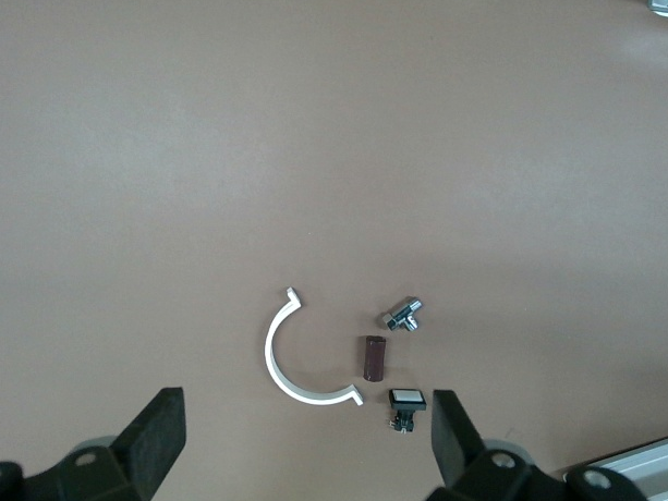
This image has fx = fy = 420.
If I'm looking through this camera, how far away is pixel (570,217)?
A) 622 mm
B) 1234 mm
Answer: A)
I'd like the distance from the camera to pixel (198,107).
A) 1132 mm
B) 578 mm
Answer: B)
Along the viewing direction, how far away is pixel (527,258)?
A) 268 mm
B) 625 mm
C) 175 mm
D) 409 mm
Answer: B)
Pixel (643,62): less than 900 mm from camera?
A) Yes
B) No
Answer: A)
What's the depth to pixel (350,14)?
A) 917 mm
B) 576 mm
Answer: B)
